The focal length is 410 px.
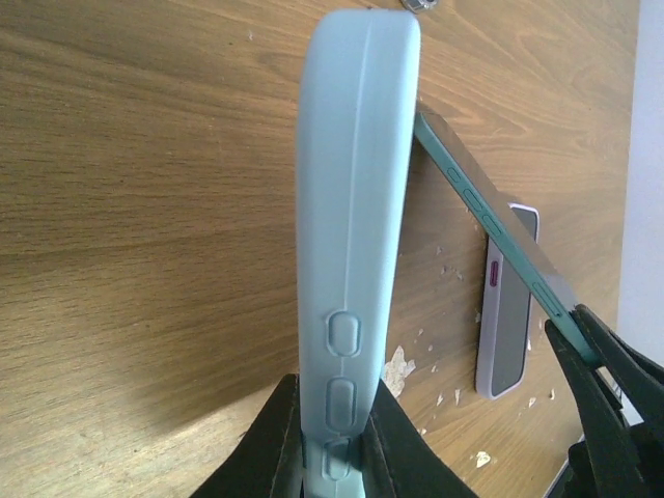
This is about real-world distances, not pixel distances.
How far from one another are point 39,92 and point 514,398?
0.404m

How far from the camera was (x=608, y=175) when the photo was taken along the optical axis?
0.558m

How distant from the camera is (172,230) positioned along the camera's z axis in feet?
0.451

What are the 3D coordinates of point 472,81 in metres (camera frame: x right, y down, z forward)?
(0.095, -0.115, 0.271)

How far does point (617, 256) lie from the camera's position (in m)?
0.647

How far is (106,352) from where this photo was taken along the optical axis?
12.6cm

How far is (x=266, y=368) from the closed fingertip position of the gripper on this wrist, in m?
0.081

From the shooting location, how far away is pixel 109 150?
122 mm

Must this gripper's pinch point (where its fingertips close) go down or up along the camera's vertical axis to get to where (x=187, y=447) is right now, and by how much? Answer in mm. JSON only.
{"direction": "down", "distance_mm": 37}

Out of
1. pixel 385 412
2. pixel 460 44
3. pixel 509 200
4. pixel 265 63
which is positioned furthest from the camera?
pixel 509 200

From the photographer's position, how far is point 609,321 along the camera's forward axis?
643mm

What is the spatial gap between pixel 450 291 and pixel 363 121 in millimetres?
242

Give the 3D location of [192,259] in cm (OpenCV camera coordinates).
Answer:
(-4.9, 0.2, 14.3)

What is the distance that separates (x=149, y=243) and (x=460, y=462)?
0.284 meters

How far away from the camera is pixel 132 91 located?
0.409 feet

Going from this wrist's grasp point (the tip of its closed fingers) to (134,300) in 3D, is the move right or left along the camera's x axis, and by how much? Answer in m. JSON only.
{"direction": "left", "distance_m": 0.064}

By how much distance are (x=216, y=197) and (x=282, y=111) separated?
0.047 m

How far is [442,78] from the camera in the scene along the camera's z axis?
24.5 centimetres

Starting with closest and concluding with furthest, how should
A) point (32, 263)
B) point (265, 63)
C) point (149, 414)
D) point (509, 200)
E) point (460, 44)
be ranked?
point (32, 263)
point (149, 414)
point (265, 63)
point (460, 44)
point (509, 200)

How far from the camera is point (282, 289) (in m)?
0.173

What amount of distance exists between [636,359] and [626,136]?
579 mm

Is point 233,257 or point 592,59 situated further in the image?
point 592,59

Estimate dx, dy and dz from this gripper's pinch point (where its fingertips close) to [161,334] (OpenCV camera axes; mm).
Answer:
(-58, -7, 42)

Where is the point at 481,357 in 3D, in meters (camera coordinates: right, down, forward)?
(0.113, 0.078, 0.304)

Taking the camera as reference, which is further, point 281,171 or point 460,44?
point 460,44

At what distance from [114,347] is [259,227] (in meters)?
0.066

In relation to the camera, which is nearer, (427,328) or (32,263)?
(32,263)
